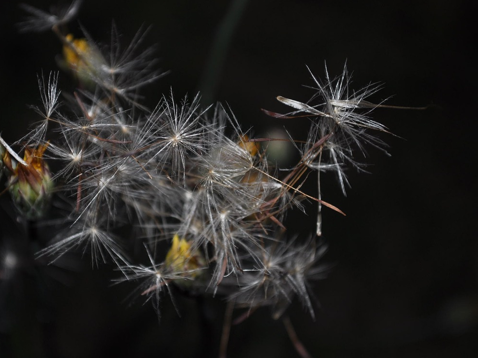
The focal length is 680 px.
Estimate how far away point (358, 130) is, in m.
0.11
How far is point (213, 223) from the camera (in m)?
0.12
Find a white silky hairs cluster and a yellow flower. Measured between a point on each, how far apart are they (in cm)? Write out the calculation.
White silky hairs cluster: pixel (164, 178), depth ≈ 12.0 cm
Yellow flower: pixel (32, 183), depth ≈ 11.0 cm
Offset in the image plane ≈ 2.1 cm
Depth offset = 12.0 - 11.0 = 1.0 cm
Straight-line distance = √(offset in the image plane² + depth offset²) = √(2.1² + 1.0²) = 2.3 cm
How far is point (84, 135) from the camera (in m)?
0.12
